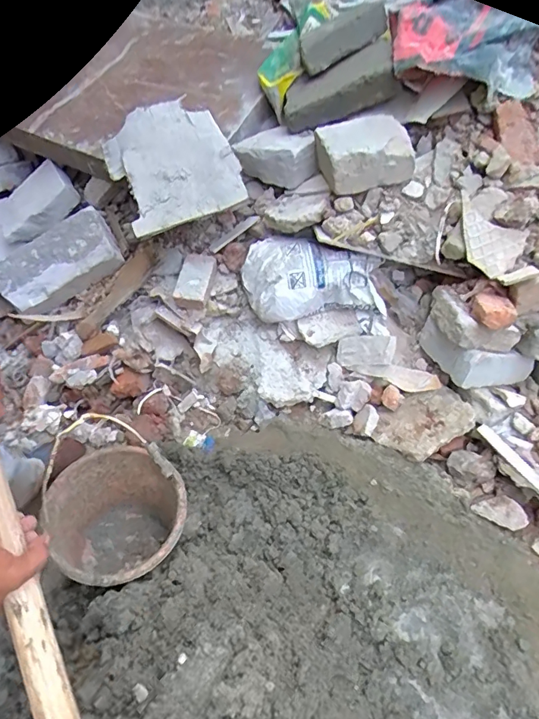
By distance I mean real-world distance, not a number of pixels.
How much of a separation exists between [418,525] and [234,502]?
412 mm

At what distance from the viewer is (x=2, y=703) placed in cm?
79.4

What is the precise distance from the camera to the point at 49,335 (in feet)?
4.079

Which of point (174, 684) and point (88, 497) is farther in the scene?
point (88, 497)

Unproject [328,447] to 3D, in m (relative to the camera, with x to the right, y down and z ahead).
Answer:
(0.146, 0.219, 1.126)

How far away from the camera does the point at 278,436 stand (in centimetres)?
114.7

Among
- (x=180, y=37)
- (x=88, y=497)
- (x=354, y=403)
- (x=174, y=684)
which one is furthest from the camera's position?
(x=180, y=37)

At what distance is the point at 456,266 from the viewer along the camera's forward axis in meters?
1.063

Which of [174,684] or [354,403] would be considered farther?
[354,403]

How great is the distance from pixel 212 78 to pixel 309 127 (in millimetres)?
361

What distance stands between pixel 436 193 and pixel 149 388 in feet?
2.792

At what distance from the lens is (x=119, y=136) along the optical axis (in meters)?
1.195

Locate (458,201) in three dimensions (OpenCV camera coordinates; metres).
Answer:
(0.418, -0.349, 0.997)

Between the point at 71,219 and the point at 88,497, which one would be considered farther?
the point at 71,219

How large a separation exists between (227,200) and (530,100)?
0.721m

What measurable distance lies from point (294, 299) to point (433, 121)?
1.784ft

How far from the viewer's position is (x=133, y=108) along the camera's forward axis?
123.1 cm

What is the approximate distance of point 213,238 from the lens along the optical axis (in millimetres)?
1246

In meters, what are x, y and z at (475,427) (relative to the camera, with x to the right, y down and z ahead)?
(0.484, 0.160, 1.063)

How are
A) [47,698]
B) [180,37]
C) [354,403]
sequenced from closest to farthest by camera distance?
1. [47,698]
2. [354,403]
3. [180,37]

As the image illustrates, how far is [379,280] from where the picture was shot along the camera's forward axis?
44.46 inches

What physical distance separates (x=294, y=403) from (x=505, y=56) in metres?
0.961

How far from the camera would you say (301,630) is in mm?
799
